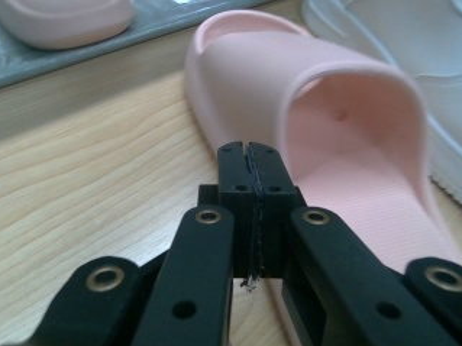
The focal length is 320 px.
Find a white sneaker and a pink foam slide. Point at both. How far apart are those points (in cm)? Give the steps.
White sneaker: at (458, 41), depth ≈ 18.1 cm
Pink foam slide: at (287, 91), depth ≈ 12.4 cm
Offset in the image plane ≈ 11.9 cm
Depth offset = 18.1 - 12.4 = 5.7 cm
Straight-line distance = √(offset in the image plane² + depth offset²) = √(11.9² + 5.7²) = 13.2 cm
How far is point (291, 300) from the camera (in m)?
0.074
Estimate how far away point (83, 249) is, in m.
0.157
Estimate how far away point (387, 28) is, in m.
0.219
